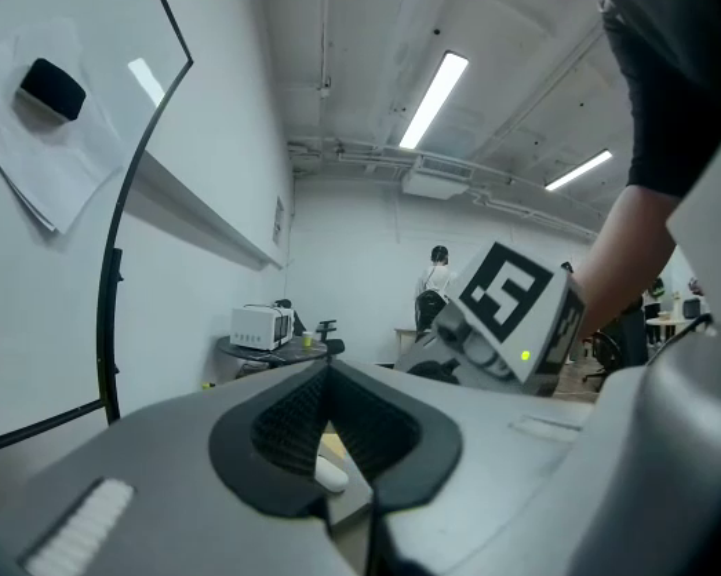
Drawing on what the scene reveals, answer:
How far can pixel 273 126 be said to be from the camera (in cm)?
158.5

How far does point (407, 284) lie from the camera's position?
3353 millimetres

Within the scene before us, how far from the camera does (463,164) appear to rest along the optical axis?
2667 millimetres

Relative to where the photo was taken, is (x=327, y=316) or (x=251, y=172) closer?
(x=251, y=172)

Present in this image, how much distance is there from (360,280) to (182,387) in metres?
2.63

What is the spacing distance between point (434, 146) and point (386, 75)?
1.47 meters

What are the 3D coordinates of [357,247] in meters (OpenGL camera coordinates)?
(-0.038, 0.638, -3.219)

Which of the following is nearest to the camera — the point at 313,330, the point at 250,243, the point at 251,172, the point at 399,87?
the point at 251,172

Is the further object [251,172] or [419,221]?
[419,221]

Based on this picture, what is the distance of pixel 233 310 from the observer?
119.1 centimetres

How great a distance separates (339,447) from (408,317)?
2.99 m

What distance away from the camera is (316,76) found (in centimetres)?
136.2

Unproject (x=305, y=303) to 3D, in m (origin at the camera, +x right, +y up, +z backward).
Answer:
(-0.813, -0.245, -3.015)

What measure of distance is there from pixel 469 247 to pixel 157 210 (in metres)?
4.21

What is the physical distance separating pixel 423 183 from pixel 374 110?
136.5 cm

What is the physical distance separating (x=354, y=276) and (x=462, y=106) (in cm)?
279.7

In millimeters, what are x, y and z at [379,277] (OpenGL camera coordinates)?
(305, 160, -3269)

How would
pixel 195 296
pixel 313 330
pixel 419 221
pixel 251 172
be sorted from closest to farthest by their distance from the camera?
pixel 195 296
pixel 251 172
pixel 313 330
pixel 419 221

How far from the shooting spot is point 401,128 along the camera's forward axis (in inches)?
92.05

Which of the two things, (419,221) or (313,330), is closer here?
(313,330)

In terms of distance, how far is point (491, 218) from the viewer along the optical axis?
379.4cm

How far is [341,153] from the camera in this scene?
2.30 m

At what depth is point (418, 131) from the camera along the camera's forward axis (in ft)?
6.19
